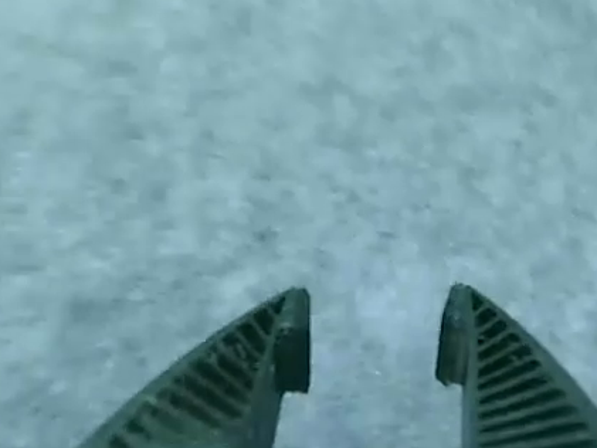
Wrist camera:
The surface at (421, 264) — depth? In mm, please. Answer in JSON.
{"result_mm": 148}
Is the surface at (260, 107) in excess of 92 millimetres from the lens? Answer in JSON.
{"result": true}
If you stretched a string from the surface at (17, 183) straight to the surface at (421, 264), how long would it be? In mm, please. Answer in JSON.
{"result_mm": 92}
